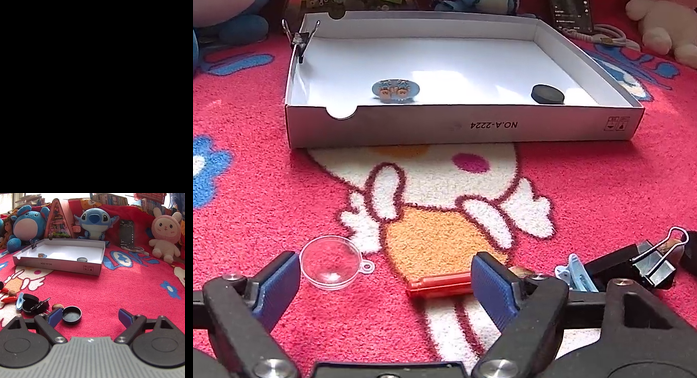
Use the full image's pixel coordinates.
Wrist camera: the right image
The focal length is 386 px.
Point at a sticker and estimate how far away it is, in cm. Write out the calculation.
Location: (395, 88)
Edges: (372, 91), (419, 91)
Size in the image = 419 - 372 = 47 px
Real size: about 4.0 cm
Depth = focal length * real size / size in the image = 386 * 4.0 / 47 = 32.9 cm
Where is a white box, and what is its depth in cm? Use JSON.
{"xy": [457, 127], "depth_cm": 27.2}
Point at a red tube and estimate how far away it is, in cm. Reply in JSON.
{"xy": [439, 283], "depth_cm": 17.9}
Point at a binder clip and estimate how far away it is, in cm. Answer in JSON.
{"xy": [302, 38], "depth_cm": 34.8}
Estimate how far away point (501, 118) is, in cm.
27.1
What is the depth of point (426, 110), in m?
0.26
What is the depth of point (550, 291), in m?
0.09
